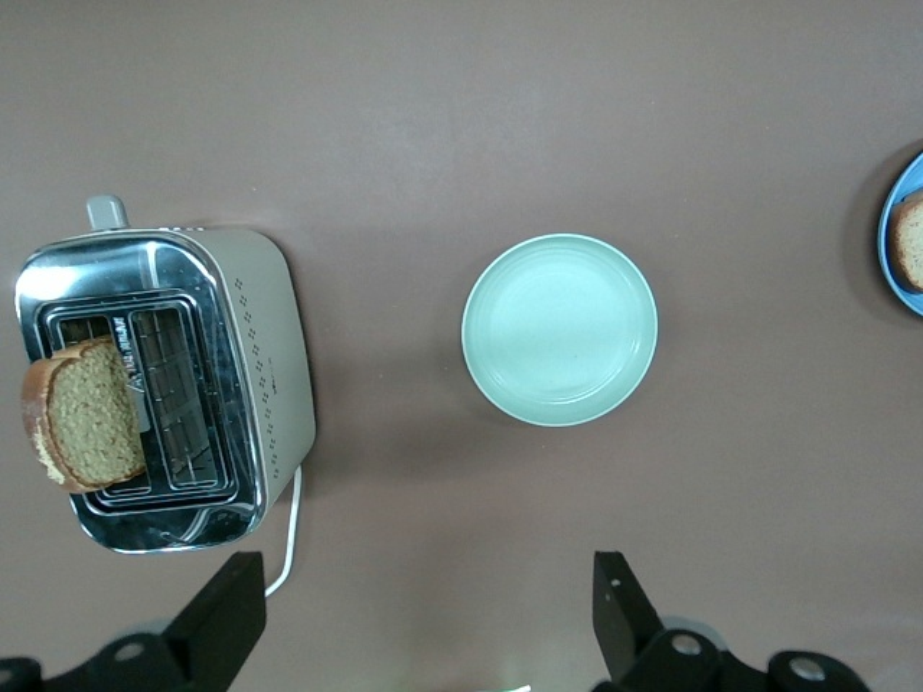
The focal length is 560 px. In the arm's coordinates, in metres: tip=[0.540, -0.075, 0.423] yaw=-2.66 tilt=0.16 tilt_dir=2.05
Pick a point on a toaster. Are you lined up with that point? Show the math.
Toaster: pixel (196, 309)
Spot straight below the gripper: (456, 310)
Gap right in the image ≈ -0.183 m
Gap up in the image ≈ 0.037 m
Image right, in the arm's axes = (cos(yaw), sin(yaw)) = (cos(-2.66), sin(-2.66)) = (-0.886, -0.463)
Image up, in the arm's axes = (-sin(yaw), cos(yaw)) = (0.463, -0.886)
Move = gap right × image right + gap up × image up = -0.183 × (-0.886, -0.463) + 0.037 × (0.463, -0.886) = (0.179, 0.052) m
Goal = tip + move = (0.540, -0.075) + (0.179, 0.052) = (0.719, -0.023) m
Length of the move = √(0.179² + 0.052²) = 0.186 m
Lined up (within 0.02 m)? 0.186 ≥ 0.02, so no
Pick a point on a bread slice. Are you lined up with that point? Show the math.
Bread slice: pixel (78, 407)
Spot straight below the gripper: (456, 310)
Gap right in the image ≈ -0.262 m
Gap up in the image ≈ -0.026 m
Image right, in the arm's axes = (cos(yaw), sin(yaw)) = (cos(-2.66), sin(-2.66)) = (-0.886, -0.463)
Image up, in the arm's axes = (-sin(yaw), cos(yaw)) = (0.463, -0.886)
Move = gap right × image right + gap up × image up = -0.262 × (-0.886, -0.463) + (-0.026) × (0.463, -0.886) = (0.220, 0.144) m
Goal = tip + move = (0.540, -0.075) + (0.220, 0.144) = (0.760, 0.069) m
Length of the move = √(0.220² + 0.144²) = 0.263 m
Lined up (within 0.02 m)? 0.263 ≥ 0.02, so no
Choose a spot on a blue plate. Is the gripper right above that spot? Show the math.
Blue plate: pixel (558, 325)
Spot straight below the gripper: (456, 310)
Gap right in the image ≈ 0.107 m
Gap up in the image ≈ -0.016 m
Image right, in the arm's axes = (cos(yaw), sin(yaw)) = (cos(-2.66), sin(-2.66)) = (-0.886, -0.463)
Image up, in the arm's axes = (-sin(yaw), cos(yaw)) = (0.463, -0.886)
Move = gap right × image right + gap up × image up = 0.107 × (-0.886, -0.463) + (-0.016) × (0.463, -0.886) = (-0.102, -0.035) m
Goal = tip + move = (0.540, -0.075) + (-0.102, -0.035) = (0.438, -0.110) m
Length of the move = √((-0.102)² + (-0.035)²) = 0.108 m
Lined up (within 0.02 m)? 0.108 ≥ 0.02, so no
